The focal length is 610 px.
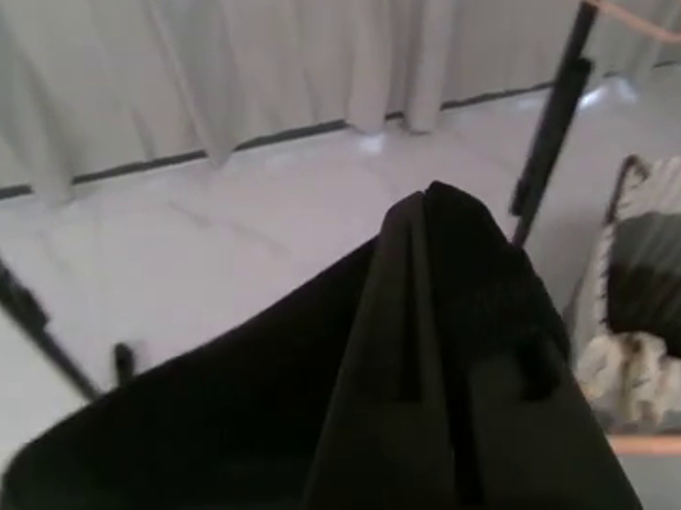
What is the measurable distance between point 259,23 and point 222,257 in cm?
54.5

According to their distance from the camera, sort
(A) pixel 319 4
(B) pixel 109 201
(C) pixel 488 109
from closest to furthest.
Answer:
(A) pixel 319 4
(B) pixel 109 201
(C) pixel 488 109

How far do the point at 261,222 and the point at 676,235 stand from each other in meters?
0.914

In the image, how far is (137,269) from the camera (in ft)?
4.667

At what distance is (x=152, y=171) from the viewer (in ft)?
5.181

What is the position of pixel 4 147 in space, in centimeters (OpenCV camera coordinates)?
(-72.7, -23.6, 136.1)

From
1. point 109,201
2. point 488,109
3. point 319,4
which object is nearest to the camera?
point 319,4

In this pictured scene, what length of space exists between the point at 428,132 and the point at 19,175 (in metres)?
1.029

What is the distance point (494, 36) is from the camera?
1.558 meters

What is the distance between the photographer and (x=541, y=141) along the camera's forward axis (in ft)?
2.629

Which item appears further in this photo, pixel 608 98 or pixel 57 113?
pixel 608 98

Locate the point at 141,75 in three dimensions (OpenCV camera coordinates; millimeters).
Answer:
(-449, -408, 1399)

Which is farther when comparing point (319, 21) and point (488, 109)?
point (488, 109)

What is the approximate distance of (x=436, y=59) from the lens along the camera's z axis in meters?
1.452

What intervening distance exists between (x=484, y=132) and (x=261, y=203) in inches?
25.70

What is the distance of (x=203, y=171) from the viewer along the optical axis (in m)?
1.583

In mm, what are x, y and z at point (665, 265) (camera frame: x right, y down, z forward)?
(668, 22, 1215)

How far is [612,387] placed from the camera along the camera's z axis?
0.784m

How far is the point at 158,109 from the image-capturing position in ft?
4.845

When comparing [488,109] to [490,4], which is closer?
[490,4]

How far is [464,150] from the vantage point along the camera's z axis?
1.636 m

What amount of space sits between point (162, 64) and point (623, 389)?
115.2cm

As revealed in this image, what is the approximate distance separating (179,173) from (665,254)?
1.151 meters
